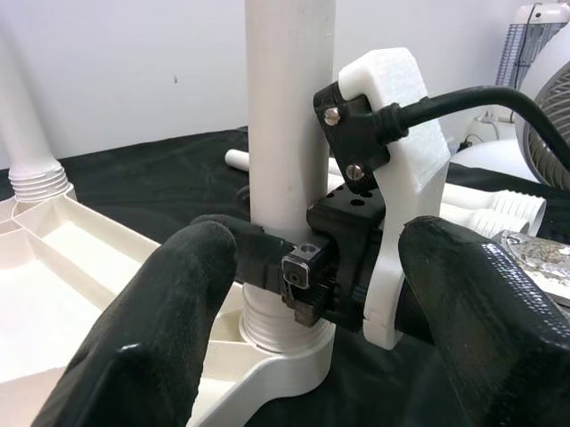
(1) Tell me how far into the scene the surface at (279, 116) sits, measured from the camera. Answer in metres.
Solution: 0.150 m
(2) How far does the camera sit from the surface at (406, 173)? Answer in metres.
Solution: 0.125 m
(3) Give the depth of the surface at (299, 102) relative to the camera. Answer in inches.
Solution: 5.8 in
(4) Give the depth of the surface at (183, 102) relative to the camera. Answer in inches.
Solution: 23.3 in
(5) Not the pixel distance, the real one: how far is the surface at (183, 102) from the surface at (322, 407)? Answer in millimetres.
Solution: 525 mm
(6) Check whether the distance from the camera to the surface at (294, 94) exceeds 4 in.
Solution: Yep
